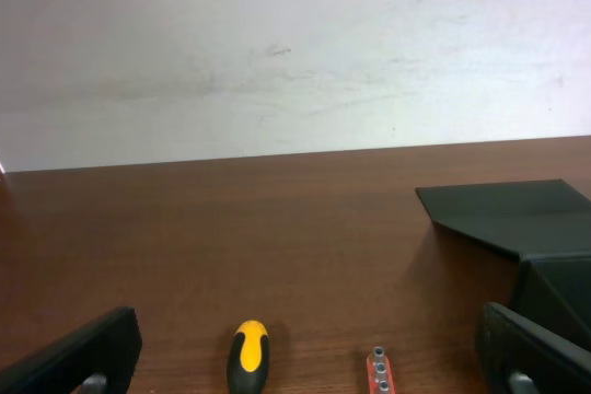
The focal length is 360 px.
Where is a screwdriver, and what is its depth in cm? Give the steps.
Location: (248, 359)
Endpoints: (229, 356), (268, 356)
Apparent span = 268 - 229 = 39 px
Actual span: about 2.8 cm
Distance = focal length * actual span / apparent span = 360 * 2.8 / 39 = 25.8 cm
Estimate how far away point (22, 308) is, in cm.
33.6
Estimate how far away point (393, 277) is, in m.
0.349
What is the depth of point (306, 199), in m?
0.485
